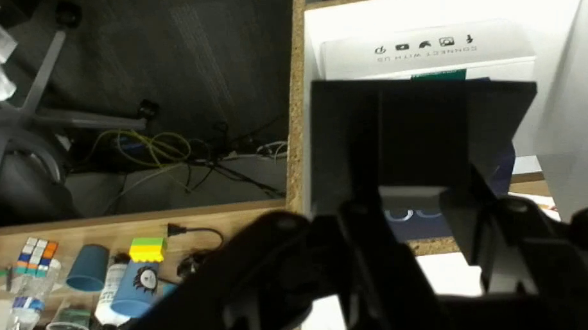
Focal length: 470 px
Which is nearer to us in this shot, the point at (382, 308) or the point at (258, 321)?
point at (382, 308)
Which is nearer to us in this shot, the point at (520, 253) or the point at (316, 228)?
point at (520, 253)
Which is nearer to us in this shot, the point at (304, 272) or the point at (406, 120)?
point at (304, 272)
